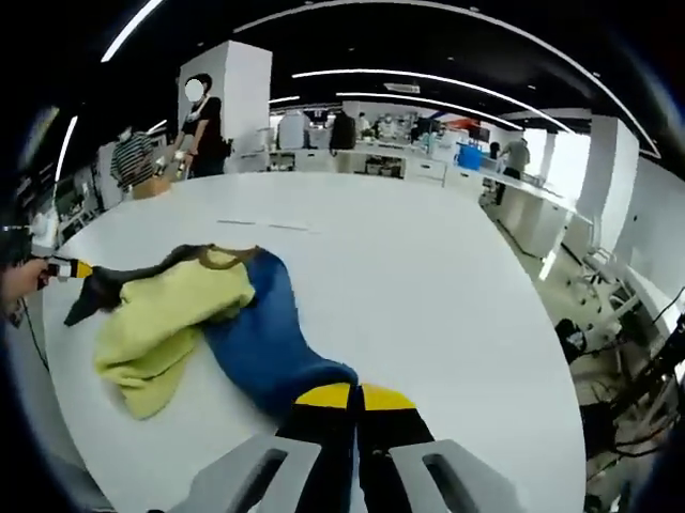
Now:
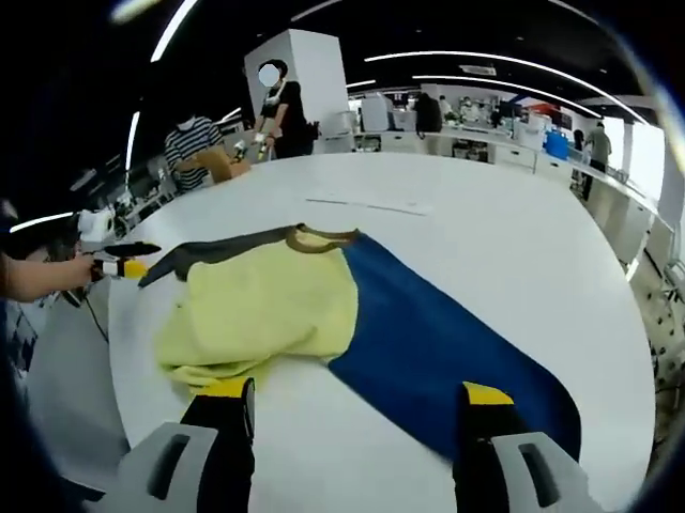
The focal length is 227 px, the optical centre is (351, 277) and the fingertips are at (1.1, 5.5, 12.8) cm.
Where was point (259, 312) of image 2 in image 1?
[178, 320]
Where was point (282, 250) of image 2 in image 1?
[195, 267]
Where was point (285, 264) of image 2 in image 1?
[197, 279]
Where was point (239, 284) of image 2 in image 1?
[161, 298]
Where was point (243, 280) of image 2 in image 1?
[164, 294]
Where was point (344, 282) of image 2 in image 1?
[245, 294]
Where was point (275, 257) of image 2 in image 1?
[189, 273]
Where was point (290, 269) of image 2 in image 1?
[201, 284]
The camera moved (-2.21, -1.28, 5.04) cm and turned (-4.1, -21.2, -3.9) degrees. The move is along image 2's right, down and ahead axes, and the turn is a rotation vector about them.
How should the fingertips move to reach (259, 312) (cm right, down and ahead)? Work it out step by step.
Match in image 1: (178, 320)
Lens distortion: too large to triangulate
Depth ≈ 22.7 cm
Right of the camera ≈ -9.8 cm
Down from the camera ≈ 3.8 cm
From the fingertips = (right, down, depth) − fingertips = (-9.8, 3.8, 22.7) − (1.1, 5.5, 12.8) = (-10.9, -1.7, 9.9) cm
Between the fingers? no
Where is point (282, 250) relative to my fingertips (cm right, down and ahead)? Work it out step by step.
Match in image 1: (195, 267)
Lens distortion: too large to triangulate
Depth ≈ 32.2 cm
Right of the camera ≈ -10.3 cm
Down from the camera ≈ -3.9 cm
From the fingertips = (right, down, depth) − fingertips = (-10.3, -3.9, 32.2) − (1.1, 5.5, 12.8) = (-11.4, -9.4, 19.4) cm
Between the fingers? no
